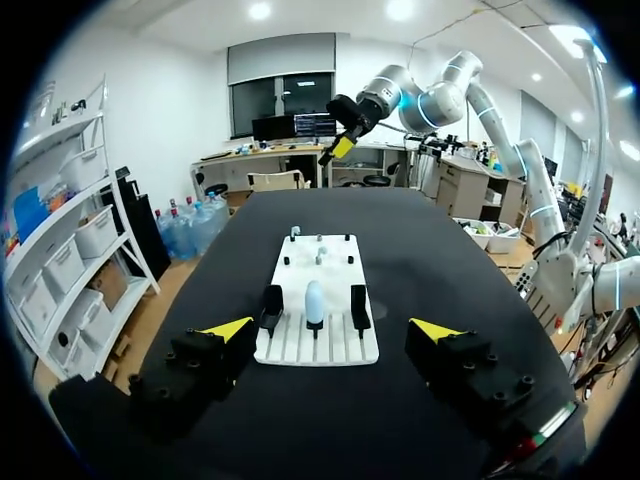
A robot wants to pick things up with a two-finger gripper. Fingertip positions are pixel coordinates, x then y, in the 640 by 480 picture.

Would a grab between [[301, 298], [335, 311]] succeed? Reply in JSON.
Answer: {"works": true}

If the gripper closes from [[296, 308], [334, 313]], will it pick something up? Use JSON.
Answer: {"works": true}

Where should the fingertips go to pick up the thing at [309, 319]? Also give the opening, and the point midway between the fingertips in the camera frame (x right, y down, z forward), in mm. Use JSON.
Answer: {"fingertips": [[298, 310], [332, 310]], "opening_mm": 44, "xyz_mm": [-19, 85, 259]}

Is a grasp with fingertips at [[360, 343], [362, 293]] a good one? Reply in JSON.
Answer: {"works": true}

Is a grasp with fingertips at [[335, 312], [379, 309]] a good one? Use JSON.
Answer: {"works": true}

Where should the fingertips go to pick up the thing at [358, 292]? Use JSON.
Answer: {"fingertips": [[344, 317], [373, 315]]}

